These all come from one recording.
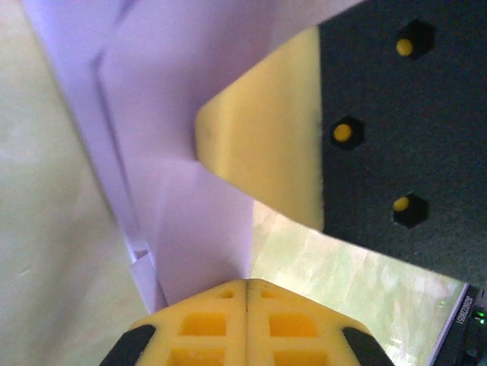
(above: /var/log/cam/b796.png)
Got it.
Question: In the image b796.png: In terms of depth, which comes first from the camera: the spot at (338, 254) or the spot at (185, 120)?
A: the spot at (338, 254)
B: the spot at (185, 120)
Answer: B

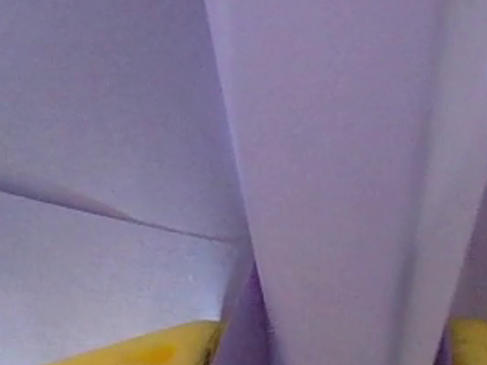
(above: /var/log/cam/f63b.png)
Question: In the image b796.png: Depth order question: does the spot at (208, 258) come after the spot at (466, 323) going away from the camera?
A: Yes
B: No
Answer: B

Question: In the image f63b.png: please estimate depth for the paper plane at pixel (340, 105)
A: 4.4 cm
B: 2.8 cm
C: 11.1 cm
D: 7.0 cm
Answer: D

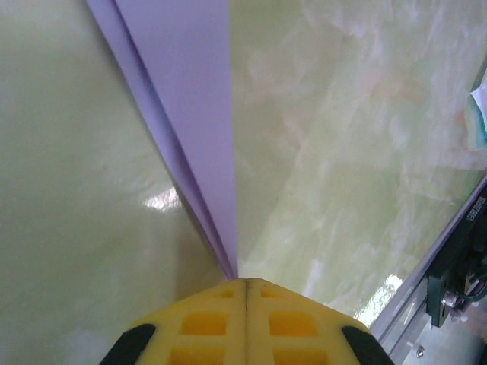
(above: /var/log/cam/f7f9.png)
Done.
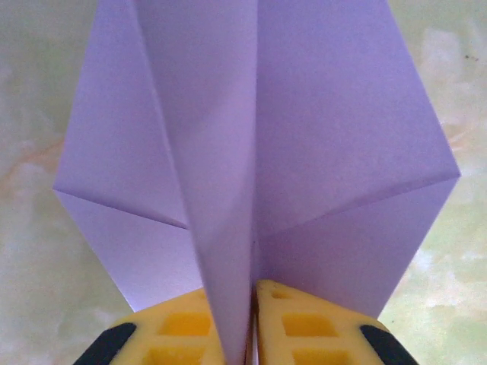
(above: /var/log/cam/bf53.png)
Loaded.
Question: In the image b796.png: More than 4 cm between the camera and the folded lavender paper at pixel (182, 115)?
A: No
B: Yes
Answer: B

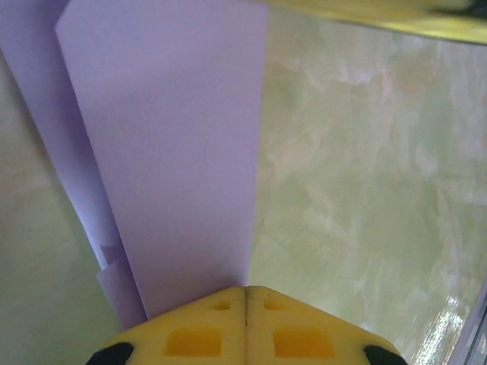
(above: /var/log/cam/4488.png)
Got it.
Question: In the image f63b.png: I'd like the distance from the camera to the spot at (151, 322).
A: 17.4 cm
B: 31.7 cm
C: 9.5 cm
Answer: C

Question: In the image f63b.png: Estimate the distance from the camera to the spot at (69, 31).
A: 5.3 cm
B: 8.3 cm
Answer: B

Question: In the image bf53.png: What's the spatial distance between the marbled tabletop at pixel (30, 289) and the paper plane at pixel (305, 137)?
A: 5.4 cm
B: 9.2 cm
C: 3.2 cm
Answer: B

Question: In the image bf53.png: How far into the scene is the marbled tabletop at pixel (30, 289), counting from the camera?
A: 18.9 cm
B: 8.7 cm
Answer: B

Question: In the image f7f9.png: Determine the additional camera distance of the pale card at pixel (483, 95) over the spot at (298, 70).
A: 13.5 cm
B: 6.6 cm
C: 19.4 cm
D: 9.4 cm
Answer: A

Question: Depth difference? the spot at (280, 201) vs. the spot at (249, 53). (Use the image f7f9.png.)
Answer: 2.1 cm

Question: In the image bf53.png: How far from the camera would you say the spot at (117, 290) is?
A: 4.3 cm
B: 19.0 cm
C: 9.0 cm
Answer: C

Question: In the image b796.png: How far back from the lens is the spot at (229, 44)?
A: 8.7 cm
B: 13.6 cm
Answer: A

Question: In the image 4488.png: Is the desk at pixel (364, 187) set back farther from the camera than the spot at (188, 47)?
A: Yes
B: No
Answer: A

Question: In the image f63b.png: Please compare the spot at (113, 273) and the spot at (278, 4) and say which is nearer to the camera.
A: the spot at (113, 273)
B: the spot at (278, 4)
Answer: B

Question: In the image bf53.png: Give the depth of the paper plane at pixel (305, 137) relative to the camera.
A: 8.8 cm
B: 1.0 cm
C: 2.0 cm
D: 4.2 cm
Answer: A

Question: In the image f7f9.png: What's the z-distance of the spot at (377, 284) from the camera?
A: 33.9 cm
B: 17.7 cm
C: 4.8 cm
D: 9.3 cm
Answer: B

